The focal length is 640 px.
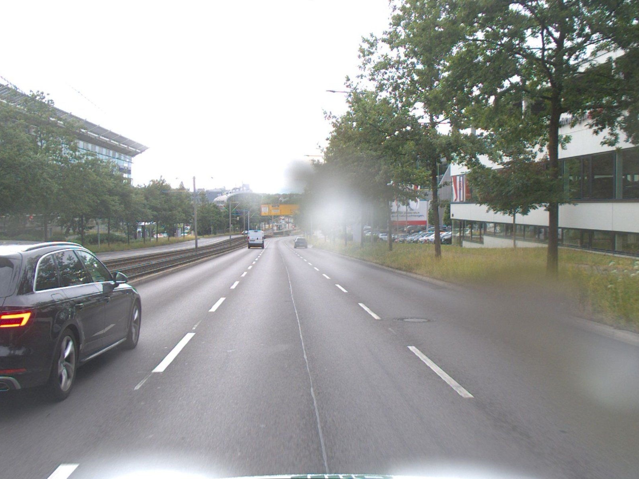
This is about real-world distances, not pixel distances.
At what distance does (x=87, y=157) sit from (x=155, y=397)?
63.0 m

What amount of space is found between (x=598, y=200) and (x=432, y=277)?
707 inches

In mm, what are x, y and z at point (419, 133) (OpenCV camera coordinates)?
(4071, -4140, 26451)

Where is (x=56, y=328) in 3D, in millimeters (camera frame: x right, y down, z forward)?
(-2320, 752, 5654)

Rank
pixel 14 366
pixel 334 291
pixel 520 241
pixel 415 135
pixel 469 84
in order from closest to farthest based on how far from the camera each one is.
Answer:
pixel 14 366
pixel 469 84
pixel 334 291
pixel 415 135
pixel 520 241

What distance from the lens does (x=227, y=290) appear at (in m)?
18.4

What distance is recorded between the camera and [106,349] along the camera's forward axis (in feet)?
23.6

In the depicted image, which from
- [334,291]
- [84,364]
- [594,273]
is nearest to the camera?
[84,364]

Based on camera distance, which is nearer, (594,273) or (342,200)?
(594,273)

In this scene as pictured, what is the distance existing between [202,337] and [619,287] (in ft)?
27.9

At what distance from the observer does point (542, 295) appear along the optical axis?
45.2 ft

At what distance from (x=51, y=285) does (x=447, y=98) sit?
1237 cm

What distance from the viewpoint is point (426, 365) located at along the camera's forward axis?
7.85 metres

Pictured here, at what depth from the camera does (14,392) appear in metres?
4.76

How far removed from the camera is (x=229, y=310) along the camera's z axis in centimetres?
1342

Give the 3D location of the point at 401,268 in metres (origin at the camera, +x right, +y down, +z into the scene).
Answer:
(3.55, 1.22, 28.16)

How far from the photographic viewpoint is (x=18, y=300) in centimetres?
517

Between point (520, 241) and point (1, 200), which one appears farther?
point (1, 200)

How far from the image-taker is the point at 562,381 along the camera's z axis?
696cm

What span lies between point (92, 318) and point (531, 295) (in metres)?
10.2

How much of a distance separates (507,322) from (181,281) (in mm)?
12771

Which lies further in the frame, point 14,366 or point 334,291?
point 334,291

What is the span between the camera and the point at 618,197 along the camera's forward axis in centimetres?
3386
